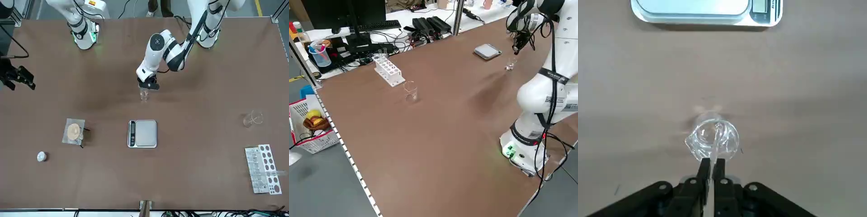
1. Taking point (751, 69) as the closer one, how much farther is point (853, 154)? Answer in cm. Tell me briefly.
Compared with point (751, 69), point (853, 154) is farther from the lens by 5.9 centimeters.
2. Please identify which of point (591, 181) and point (754, 210) is nearest the camera. Tell me briefly.
Between point (591, 181) and point (754, 210), the one closer to the camera is point (754, 210).
3. Can you estimate how far point (751, 69) is from point (591, 181)? Answer in cm. Tell me briefly.
Point (591, 181) and point (751, 69) sit about 29.8 centimeters from each other.
